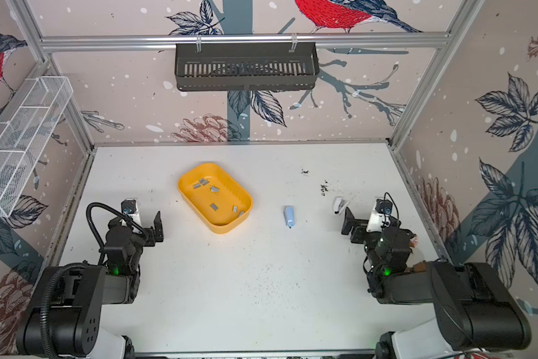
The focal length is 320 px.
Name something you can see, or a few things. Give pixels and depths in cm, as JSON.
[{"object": "black hanging wire basket", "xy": [222, 67], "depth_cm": 107.5}]
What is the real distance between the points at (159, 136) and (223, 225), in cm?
50.3
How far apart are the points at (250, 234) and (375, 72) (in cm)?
66.6
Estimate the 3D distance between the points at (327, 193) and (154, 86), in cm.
69.1
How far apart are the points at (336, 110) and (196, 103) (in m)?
0.512
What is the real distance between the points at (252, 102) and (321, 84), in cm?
24.1
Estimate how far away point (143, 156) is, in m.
1.217
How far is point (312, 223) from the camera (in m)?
1.011
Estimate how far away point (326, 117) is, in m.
1.204
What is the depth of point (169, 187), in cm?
111.5
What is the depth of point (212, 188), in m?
1.094
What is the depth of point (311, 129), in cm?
123.7
